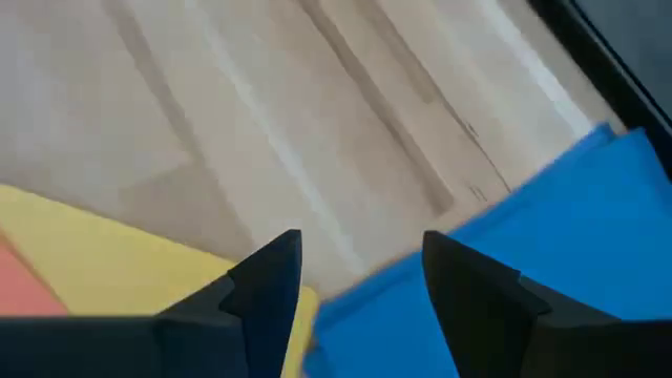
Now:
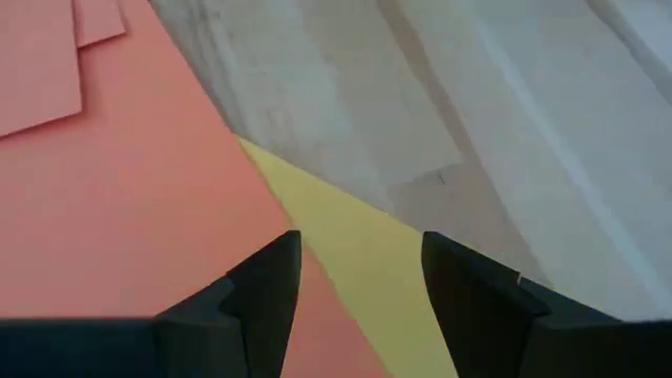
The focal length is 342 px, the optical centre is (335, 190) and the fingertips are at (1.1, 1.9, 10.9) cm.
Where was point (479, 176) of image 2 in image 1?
[203, 175]
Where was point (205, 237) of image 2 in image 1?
out of view
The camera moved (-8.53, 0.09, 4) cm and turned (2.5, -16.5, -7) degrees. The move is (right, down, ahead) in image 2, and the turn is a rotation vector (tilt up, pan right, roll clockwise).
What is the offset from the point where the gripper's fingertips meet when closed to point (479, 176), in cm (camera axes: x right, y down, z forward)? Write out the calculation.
Same point in image 1: (203, 175)
Lens distortion: small
Without the rotation = (203, 175) rotated by (-2.5, 16.5, 7) degrees = (309, 181)
Disparity in x = 309 - 479 = -170 px
Pixels from centre = 309 - 335 = -26 px
Depth = (focal length · move right - pixels from centre · move ahead) / disparity = (342 · (-8.53) - (-26) · 4) / (-170) = (-2917.26 - (-104)) / (-170) = -2813.26 / (-170) = 16.5 cm
Right of the camera = (x - centre x) · depth / focal length = (479 - 335) · 16.5 / 342 = 6.9 cm
Down from the camera = (y - centre y) · depth / focal length = (176 - 190) · 16.5 / 342 = -0.7 cm
From the fingertips = (right, down, depth) - fingertips = (6.9, -0.7, 16.5) - (1.1, 1.9, 10.9) = (5.8, -2.6, 5.6) cm
Would closing now pinch that exact spot? no
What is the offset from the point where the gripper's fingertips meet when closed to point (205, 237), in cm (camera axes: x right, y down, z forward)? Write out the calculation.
Same point in image 1: out of view, so can't triangulate
Depth ≈ 15.4 cm
Right of the camera = (x - centre x) · depth / focal length = (205 - 335) · 15.4 / 342 = -5.9 cm
Down from the camera = (y - centre y) · depth / focal length = (237 - 190) · 15.4 / 342 = 2.1 cm
From the fingertips = (right, down, depth) - fingertips = (-5.9, 2.1, 15.4) - (1.1, 1.9, 10.9) = (-7.0, 0.2, 4.5) cm
Would closing now pinch that exact spot? no
